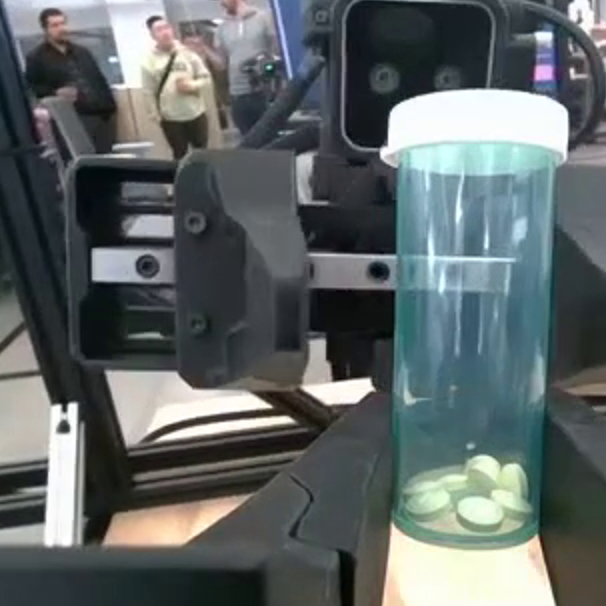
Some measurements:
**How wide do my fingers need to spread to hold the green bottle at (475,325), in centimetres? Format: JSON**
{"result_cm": 2.2}

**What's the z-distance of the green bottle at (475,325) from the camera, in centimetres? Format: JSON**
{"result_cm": 9.0}

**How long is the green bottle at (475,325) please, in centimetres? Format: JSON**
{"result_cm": 6.3}

